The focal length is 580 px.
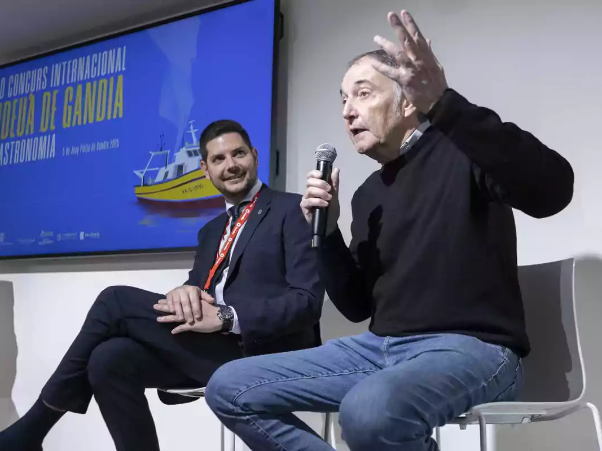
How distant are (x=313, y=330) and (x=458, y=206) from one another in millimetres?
718

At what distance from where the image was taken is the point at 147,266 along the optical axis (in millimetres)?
2607

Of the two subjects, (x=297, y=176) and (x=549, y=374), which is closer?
(x=549, y=374)

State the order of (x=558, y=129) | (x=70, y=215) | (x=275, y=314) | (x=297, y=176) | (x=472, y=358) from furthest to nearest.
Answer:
(x=70, y=215) → (x=297, y=176) → (x=558, y=129) → (x=275, y=314) → (x=472, y=358)

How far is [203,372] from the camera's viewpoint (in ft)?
5.04

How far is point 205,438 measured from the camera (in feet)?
7.70

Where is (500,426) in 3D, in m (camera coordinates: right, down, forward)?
(0.63, 0.63, 1.83)

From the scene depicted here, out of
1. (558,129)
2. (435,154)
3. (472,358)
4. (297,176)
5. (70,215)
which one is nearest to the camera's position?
(472,358)

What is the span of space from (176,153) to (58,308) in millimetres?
1000

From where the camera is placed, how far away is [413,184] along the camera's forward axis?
49.7 inches

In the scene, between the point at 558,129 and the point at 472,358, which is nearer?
the point at 472,358

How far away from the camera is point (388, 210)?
1.31 meters

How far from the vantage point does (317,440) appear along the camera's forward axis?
3.61 feet

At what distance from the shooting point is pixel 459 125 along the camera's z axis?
0.97m

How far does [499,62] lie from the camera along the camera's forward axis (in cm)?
203

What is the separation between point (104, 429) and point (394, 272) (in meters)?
1.90

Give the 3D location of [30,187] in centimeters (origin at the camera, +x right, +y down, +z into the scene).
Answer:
(-138, -19, 295)

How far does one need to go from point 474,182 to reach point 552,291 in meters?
0.41

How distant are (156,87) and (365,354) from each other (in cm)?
189

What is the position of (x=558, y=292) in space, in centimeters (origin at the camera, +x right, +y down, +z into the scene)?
(60, 16, 136)

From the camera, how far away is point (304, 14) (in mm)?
2471

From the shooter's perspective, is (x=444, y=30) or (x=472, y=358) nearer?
(x=472, y=358)

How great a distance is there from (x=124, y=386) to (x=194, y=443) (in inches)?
39.8
